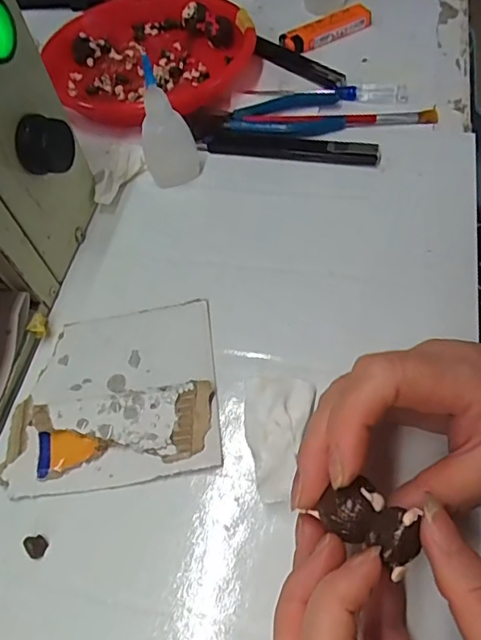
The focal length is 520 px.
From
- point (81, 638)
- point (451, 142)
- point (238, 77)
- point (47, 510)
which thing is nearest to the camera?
point (81, 638)

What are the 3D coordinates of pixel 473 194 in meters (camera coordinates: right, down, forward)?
(0.148, -0.080, 0.337)

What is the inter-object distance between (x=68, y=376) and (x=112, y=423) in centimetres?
4.6

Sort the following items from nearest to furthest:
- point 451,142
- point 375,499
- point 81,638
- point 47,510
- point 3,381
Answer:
point 375,499 → point 81,638 → point 47,510 → point 3,381 → point 451,142

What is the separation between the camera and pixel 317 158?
36.8 cm

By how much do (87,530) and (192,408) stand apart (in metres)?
0.080

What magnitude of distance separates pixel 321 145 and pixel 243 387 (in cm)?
18.6

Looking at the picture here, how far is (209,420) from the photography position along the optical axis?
27.7 centimetres

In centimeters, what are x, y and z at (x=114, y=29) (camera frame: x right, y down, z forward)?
(-11.4, -26.2, 47.8)

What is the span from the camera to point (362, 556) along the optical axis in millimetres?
175

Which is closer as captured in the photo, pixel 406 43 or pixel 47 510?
pixel 47 510

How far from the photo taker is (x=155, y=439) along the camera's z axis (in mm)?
272

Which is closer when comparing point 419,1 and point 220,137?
point 220,137

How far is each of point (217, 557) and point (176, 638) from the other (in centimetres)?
3.8

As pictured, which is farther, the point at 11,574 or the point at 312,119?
the point at 312,119

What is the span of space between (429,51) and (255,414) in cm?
34.6

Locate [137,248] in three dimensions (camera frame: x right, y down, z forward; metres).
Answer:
(-0.070, -0.048, 0.354)

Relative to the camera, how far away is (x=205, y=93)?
1.362 feet

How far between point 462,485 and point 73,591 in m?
0.182

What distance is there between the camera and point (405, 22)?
45.2 centimetres

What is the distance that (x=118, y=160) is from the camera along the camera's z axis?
38.2 cm

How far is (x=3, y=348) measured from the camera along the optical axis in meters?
0.296

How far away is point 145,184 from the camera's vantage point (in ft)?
1.244
